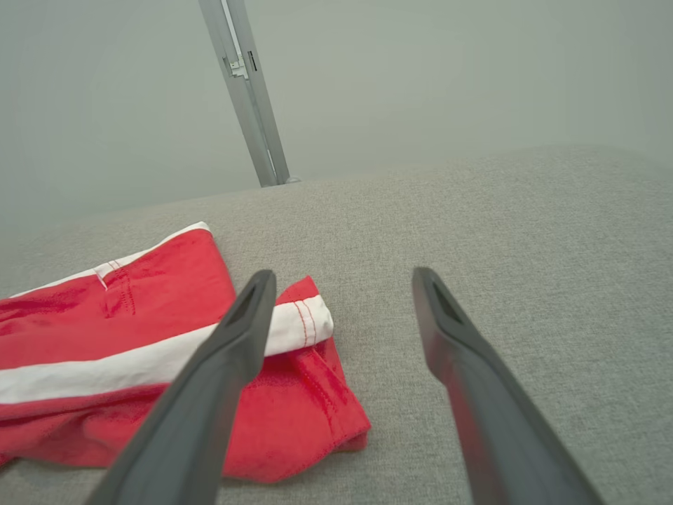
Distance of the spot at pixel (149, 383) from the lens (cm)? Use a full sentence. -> The spot at pixel (149, 383) is at a depth of 17.1 cm.
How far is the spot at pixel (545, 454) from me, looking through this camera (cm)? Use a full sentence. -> The z-distance from the camera to the spot at pixel (545, 454) is 5.7 cm.
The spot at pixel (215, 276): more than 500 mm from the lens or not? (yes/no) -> no
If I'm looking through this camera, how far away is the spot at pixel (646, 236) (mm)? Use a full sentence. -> Along the camera's viewing axis, the spot at pixel (646, 236) is 255 mm out.
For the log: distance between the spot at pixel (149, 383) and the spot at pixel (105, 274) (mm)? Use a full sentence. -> The spot at pixel (149, 383) and the spot at pixel (105, 274) are 169 mm apart.
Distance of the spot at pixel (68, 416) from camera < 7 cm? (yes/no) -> no
